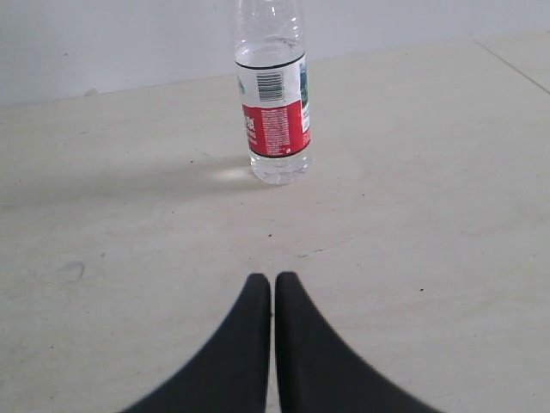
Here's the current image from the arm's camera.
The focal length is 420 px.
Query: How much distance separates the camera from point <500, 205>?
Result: 375 millimetres
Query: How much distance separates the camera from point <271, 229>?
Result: 383 millimetres
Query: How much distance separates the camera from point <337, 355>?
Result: 77 millimetres
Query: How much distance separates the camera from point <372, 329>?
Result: 294 millimetres
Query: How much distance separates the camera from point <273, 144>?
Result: 397 millimetres
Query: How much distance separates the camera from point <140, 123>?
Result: 579 millimetres
